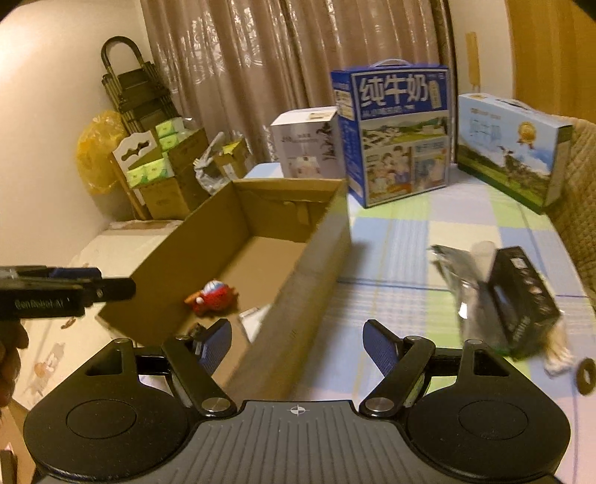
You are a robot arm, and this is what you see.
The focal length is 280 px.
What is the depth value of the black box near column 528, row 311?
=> 22.4 centimeters
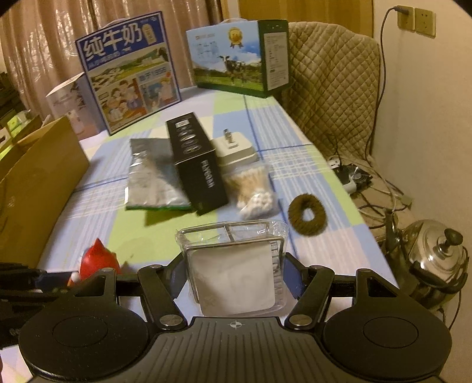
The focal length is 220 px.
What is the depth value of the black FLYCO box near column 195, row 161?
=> 21.7 centimeters
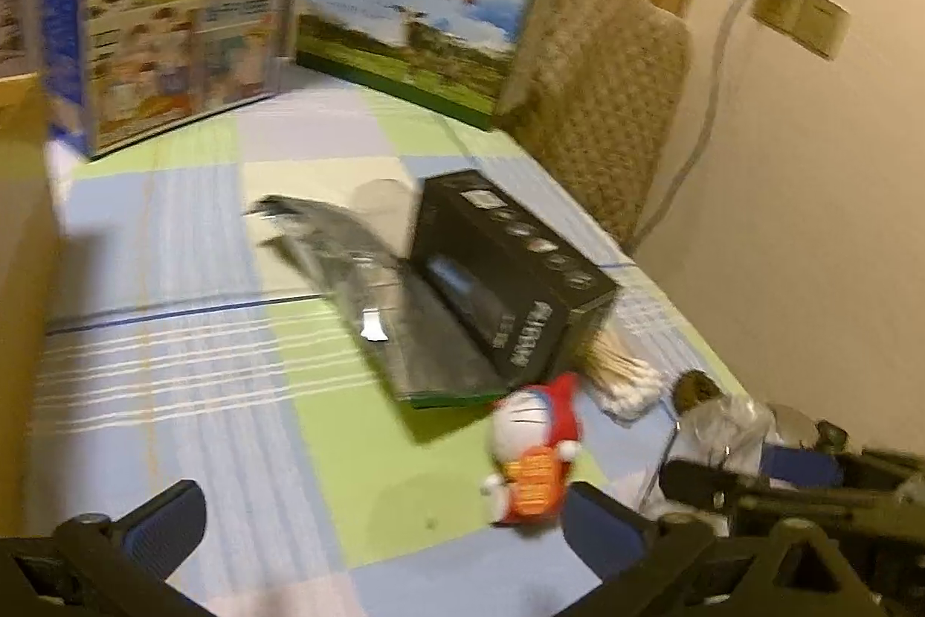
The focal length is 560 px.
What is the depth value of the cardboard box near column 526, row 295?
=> 27.4 centimeters
